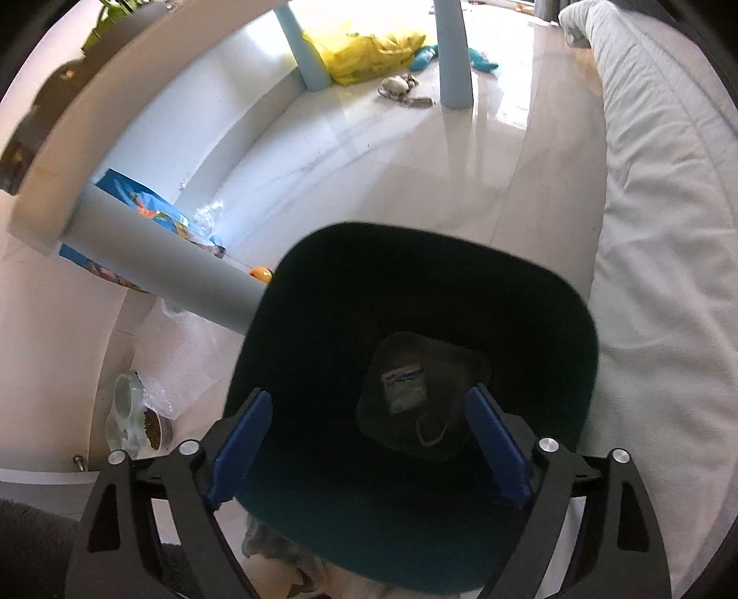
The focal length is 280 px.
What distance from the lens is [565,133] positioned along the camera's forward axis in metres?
0.450

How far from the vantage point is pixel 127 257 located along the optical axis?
0.472 ft

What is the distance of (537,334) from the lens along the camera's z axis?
187mm

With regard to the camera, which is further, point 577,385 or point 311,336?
point 311,336

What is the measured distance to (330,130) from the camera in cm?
60.6

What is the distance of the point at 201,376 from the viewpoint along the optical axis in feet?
1.668

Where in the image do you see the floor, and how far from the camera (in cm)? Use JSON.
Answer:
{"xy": [415, 161], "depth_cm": 51.7}

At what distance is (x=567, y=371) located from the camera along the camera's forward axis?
14.8 centimetres

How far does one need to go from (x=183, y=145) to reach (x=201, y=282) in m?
0.607

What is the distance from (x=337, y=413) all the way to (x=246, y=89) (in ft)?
2.770

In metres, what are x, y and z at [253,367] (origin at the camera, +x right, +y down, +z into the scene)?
(-0.082, 0.040, 0.187)

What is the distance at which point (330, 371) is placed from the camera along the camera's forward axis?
0.306 m

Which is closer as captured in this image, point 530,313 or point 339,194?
point 530,313

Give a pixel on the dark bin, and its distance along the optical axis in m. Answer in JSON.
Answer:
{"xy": [323, 286], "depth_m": 0.231}

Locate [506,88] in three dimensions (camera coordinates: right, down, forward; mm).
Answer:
(374, -607, 523)

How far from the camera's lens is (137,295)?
1.796ft

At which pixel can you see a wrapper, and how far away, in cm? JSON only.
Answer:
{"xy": [405, 386], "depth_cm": 39.5}

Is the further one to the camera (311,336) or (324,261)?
(311,336)

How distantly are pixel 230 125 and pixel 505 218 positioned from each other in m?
0.735

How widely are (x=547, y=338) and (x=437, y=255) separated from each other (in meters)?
0.101
